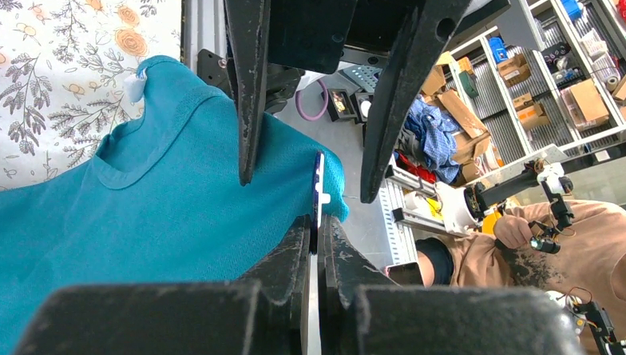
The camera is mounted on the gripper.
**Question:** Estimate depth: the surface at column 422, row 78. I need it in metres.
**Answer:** 0.141

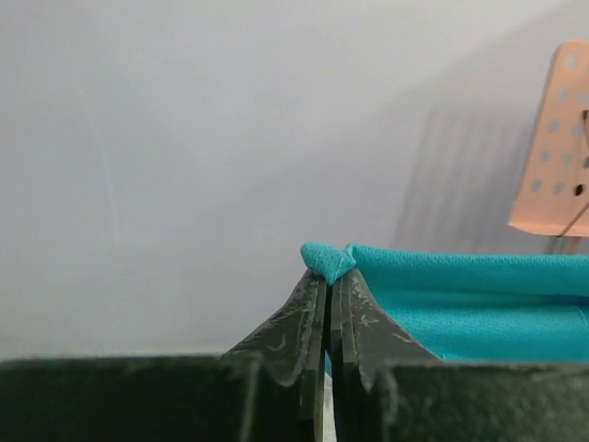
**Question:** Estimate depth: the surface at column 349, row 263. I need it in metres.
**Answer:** 0.137

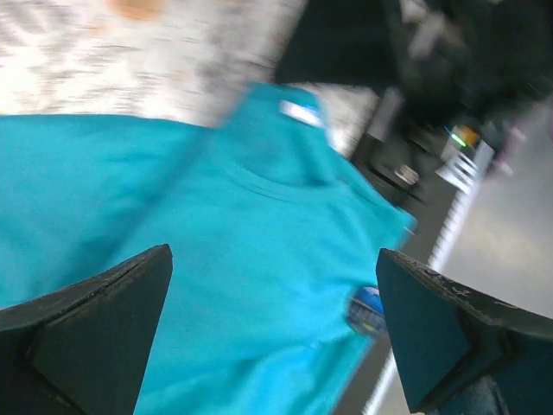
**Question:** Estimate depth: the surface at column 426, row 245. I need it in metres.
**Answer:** 0.376

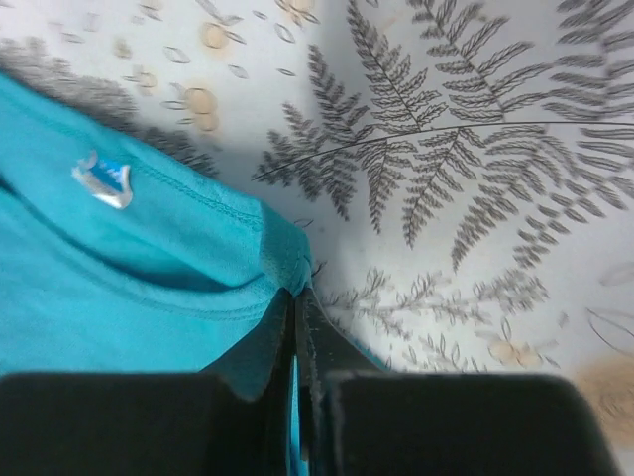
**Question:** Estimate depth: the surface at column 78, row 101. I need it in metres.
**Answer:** 0.178

